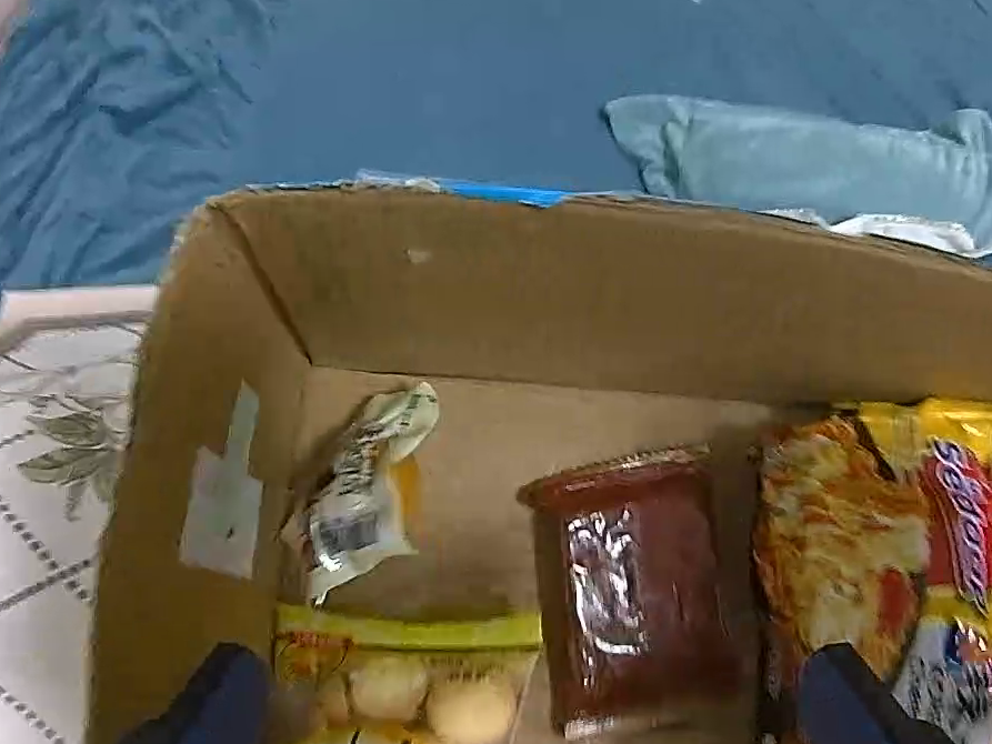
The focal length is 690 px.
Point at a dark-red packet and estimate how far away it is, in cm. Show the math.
Pixel: (628, 584)
Edge pixels: (606, 462), (657, 712)
Apparent span = sqrt((657 - 606)^2 + (712 - 462)^2) = 255 px
Actual span: about 8.7 cm
Distance = focal length * actual span / apparent span = 690 * 8.7 / 255 = 23.5 cm
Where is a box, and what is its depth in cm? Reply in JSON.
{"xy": [637, 284], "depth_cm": 16.9}
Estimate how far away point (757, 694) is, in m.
0.226
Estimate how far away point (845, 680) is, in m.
0.093
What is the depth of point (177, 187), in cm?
58.2
